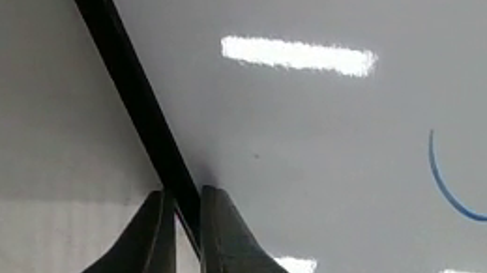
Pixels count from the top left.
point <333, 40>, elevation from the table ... 0 mm
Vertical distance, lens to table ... 121 mm
